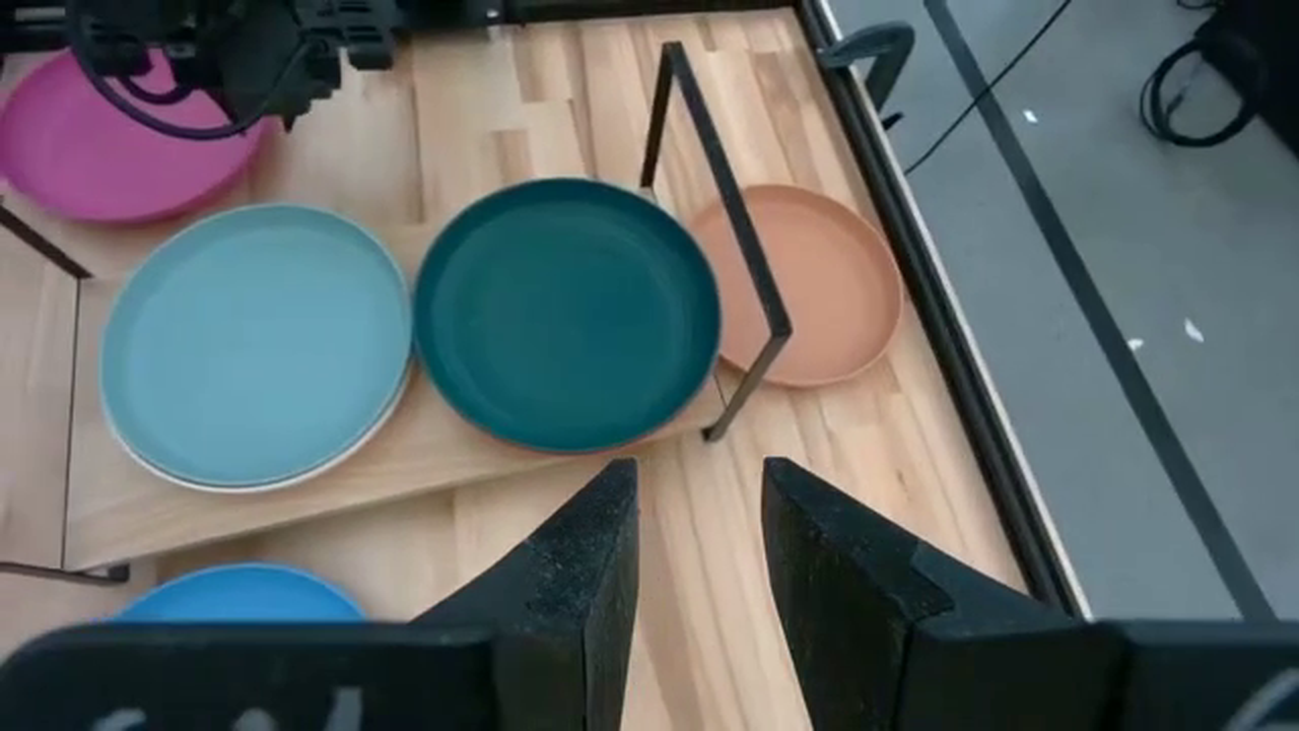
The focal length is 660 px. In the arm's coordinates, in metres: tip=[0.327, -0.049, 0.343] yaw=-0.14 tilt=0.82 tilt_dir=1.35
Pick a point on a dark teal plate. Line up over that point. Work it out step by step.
Dark teal plate: pixel (569, 311)
Spot straight below the gripper: (612, 640)
Gap right in the image ~ -0.038 m
Gap up in the image ~ 0.191 m
Image right, in the arm's axes = (cos(yaw), sin(yaw)) = (cos(-0.14), sin(-0.14)) = (0.990, -0.140)
Image up, in the arm's axes = (-sin(yaw), cos(yaw)) = (0.140, 0.990)
Move = gap right * image right + gap up * image up = -0.038 * (0.990, -0.140) + 0.191 * (0.140, 0.990) = (-0.011, 0.194) m
Target = tip + move = (0.327, -0.049) + (-0.011, 0.194) = (0.316, 0.145) m
Distance to move = sqrt((-0.011)**2 + 0.194**2) = 0.194 m
Already lined up (within 0.02 m)? 0.194 >= 0.02, so no
